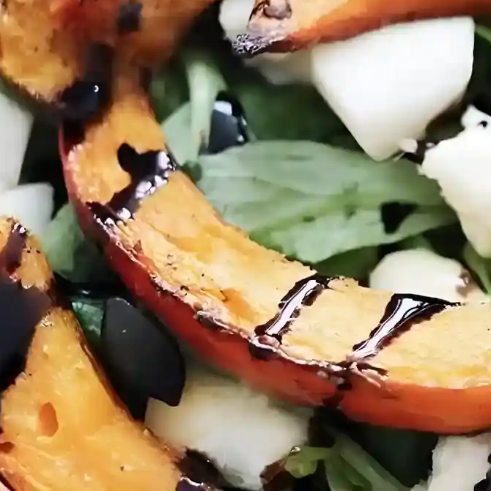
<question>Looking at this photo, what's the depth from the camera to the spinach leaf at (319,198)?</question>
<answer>245 millimeters or so.</answer>
